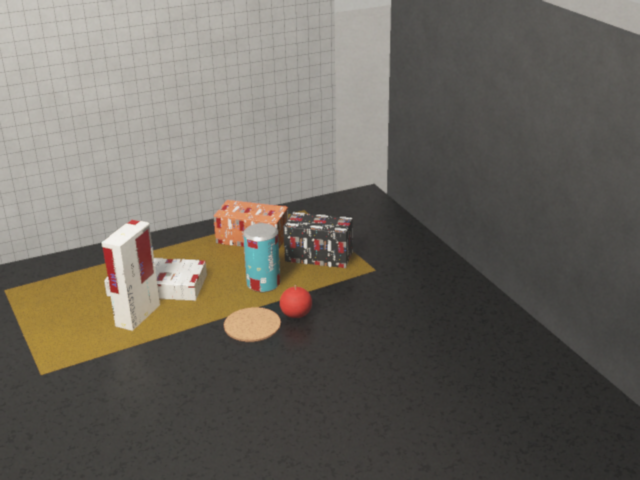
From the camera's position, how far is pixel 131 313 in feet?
5.115

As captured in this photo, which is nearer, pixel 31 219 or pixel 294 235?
pixel 294 235

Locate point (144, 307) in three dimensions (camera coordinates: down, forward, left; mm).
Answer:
(125, 1596, 325)

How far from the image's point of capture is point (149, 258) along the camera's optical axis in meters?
1.581

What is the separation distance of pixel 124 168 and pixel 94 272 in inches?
15.78

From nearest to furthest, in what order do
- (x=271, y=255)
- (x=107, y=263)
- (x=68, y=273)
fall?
(x=107, y=263), (x=271, y=255), (x=68, y=273)

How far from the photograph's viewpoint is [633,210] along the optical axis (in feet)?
4.408

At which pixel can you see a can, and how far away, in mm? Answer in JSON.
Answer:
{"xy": [262, 257], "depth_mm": 1636}

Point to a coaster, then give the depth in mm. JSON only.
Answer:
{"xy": [252, 324], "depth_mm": 1577}

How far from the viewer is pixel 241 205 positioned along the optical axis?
1.857 m

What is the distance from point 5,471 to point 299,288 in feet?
1.934

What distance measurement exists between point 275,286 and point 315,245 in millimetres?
128

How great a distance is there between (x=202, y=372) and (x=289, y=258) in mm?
386

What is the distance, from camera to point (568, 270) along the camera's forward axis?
153.0 centimetres

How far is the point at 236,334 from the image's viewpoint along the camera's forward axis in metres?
1.551

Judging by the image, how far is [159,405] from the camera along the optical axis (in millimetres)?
1391

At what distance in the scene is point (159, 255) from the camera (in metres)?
1.812

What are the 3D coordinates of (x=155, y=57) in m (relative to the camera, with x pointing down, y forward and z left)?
(-0.421, 1.988, 0.380)

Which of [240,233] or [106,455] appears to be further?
[240,233]
